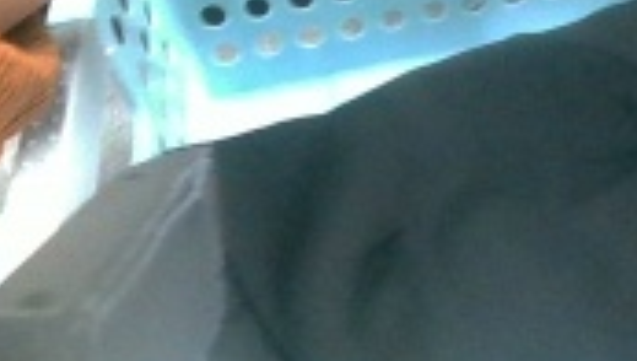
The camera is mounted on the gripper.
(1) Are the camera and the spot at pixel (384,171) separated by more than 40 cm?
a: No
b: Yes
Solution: a
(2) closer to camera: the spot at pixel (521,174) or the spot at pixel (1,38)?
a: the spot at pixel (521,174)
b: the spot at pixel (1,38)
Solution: b
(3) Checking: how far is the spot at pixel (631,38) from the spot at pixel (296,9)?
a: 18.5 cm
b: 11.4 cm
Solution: b
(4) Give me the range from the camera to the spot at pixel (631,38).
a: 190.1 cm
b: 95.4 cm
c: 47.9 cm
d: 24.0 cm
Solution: d
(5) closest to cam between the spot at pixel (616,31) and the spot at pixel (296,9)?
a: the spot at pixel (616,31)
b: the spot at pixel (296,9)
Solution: a
